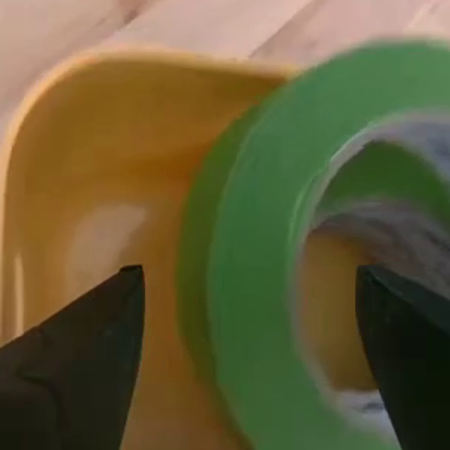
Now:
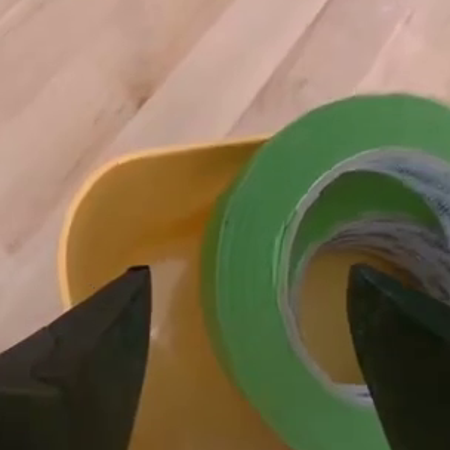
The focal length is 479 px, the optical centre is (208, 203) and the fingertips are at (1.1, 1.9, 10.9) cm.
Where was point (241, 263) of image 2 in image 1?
[245, 217]
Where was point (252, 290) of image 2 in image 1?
[252, 255]
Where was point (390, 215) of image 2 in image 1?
[404, 203]
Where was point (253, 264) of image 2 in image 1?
[260, 222]
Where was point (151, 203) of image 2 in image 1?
[127, 127]
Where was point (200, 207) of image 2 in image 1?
[188, 148]
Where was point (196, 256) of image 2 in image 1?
[178, 206]
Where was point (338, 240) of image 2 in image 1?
[330, 223]
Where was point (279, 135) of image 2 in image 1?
[311, 69]
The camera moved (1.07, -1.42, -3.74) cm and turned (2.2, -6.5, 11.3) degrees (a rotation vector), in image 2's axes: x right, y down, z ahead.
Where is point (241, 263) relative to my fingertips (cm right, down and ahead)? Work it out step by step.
In image 1: (245, 217)
Lens distortion: small
Without the rotation = (245, 217) rotated by (-2.2, 6.5, -11.3) degrees = (304, 223)
Shift in x = 304 - 241 = 63 px
Pixels from centre = 304 - 208 = 96 px
Depth = (focal length × move right - pixels from centre × move ahead) / shift = (479 × 1.07 - 96 × (-3.74)) / 63 = (512.53 - (-359.04)) / 63 = 871.57 / 63 = 13.8 cm
Right of the camera = (x - centre x) × depth / focal length = (241 - 208) × 13.8 / 479 = 1.0 cm
Down from the camera = (y - centre y) × depth / focal length = (263 - 203) × 13.8 / 479 = 1.7 cm
Offset = (right, down, depth) - fingertips = (1.0, 1.7, 13.8) - (1.1, 1.9, 10.9) = (-0.1, -0.2, 2.9) cm
Between the fingers? no
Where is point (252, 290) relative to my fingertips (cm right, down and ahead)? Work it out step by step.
In image 1: (252, 255)
Lens distortion: small
Without the rotation = (252, 255) rotated by (-2.2, 6.5, -11.3) degrees = (319, 259)
Shift in x = 319 - 252 = 67 px
Pixels from centre = 319 - 208 = 111 px
Depth = (focal length × move right - pixels from centre × move ahead) / shift = (479 × 1.07 - 111 × (-3.74)) / 67 = (512.53 - (-415.14)) / 67 = 927.67 / 67 = 13.8 cm
Right of the camera = (x - centre x) × depth / focal length = (252 - 208) × 13.8 / 479 = 1.3 cm
Down from the camera = (y - centre y) × depth / focal length = (290 - 203) × 13.8 / 479 = 2.5 cm
Offset = (right, down, depth) - fingertips = (1.3, 2.5, 13.8) - (1.1, 1.9, 10.9) = (0.2, 0.6, 2.9) cm
Between the fingers? no
